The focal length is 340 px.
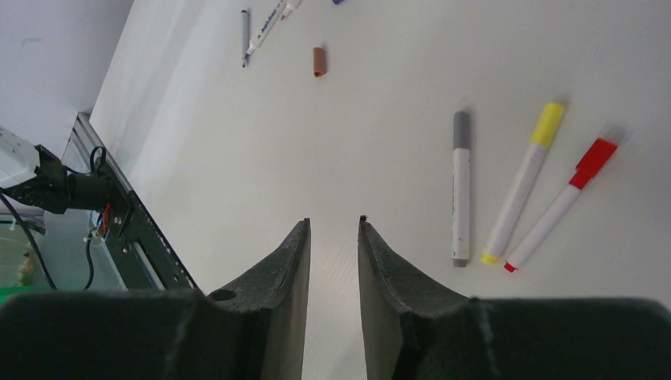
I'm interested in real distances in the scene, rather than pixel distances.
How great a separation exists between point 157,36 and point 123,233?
360 mm

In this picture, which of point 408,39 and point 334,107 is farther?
point 334,107

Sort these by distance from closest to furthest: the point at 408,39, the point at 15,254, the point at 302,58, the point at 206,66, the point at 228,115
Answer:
1. the point at 408,39
2. the point at 302,58
3. the point at 228,115
4. the point at 206,66
5. the point at 15,254

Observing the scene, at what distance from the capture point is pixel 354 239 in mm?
325

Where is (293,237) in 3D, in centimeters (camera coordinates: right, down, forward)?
(-1.6, 1.7, 12.1)

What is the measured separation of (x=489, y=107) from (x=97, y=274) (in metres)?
0.700

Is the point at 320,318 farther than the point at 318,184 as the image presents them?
No

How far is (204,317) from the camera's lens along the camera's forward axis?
3.7 centimetres

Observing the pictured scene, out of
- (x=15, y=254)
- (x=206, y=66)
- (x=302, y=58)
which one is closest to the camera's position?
(x=302, y=58)

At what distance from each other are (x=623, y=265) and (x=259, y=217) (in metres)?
0.332

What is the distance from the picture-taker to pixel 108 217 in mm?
611

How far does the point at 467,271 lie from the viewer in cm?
26.3

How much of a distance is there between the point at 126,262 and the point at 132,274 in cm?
2.8

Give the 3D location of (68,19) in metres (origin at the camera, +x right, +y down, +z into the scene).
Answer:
(-0.563, -0.356, 0.704)

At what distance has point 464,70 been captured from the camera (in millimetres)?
285

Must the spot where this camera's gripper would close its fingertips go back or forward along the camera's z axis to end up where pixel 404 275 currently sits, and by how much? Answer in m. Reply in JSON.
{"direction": "back", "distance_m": 0.060}

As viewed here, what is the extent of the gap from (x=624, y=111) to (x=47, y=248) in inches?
41.90

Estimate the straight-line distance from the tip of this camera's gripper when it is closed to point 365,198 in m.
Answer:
0.177

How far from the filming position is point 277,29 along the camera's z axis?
0.430 metres

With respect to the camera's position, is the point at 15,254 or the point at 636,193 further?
the point at 15,254

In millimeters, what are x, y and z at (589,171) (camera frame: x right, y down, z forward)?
(162, -12, 218)

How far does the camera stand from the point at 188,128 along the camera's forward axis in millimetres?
517

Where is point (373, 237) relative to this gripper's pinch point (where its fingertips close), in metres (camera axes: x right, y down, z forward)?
(0.014, 0.000, -0.029)

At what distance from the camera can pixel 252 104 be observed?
437mm

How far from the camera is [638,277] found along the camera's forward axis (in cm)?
20.6

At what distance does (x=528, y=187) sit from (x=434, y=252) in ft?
0.285

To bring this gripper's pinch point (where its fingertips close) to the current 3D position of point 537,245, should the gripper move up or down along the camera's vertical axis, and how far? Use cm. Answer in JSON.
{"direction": "down", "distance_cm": 2.2}
